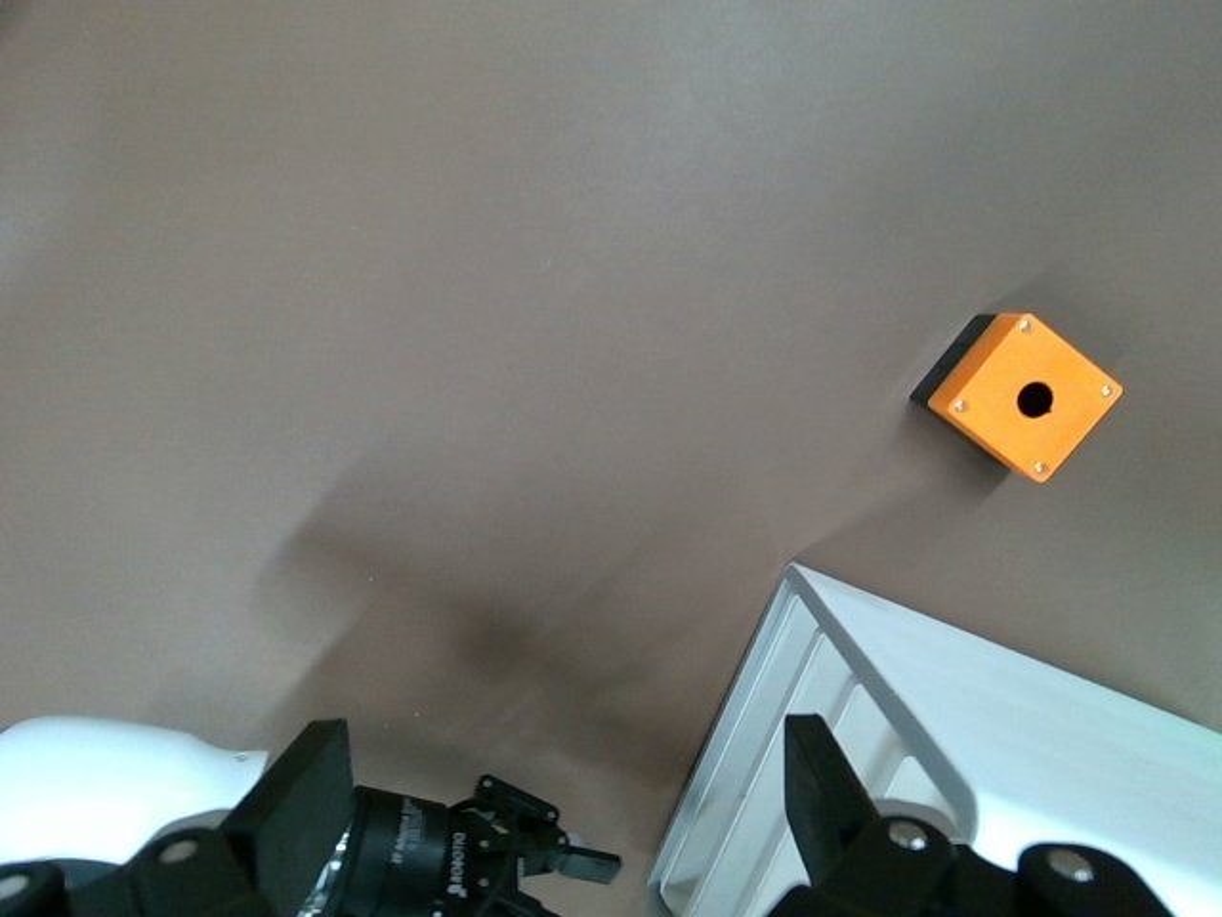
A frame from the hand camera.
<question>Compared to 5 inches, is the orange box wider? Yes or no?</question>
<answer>No.</answer>
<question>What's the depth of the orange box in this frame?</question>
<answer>About 17.0 inches.</answer>
